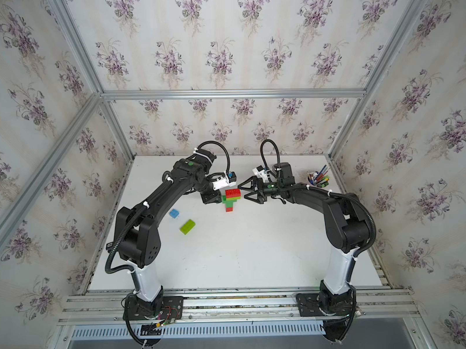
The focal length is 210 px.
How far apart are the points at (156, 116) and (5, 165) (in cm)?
62.1
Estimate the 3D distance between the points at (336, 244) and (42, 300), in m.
0.89
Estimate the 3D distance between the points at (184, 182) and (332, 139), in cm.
97.3
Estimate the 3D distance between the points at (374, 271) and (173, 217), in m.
0.85
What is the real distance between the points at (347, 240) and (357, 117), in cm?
77.5
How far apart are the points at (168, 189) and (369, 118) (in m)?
0.97
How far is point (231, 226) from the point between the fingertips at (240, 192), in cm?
16.5
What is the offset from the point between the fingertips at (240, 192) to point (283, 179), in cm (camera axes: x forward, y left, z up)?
-11.0, -15.4, 5.6
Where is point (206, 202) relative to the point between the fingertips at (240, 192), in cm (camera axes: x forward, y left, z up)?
-15.0, 13.1, -2.4
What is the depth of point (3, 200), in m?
0.55
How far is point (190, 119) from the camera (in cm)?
108.4
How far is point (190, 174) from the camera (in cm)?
60.0
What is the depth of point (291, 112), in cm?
108.1
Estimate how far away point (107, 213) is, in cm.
103.3
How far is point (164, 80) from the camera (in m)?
0.94
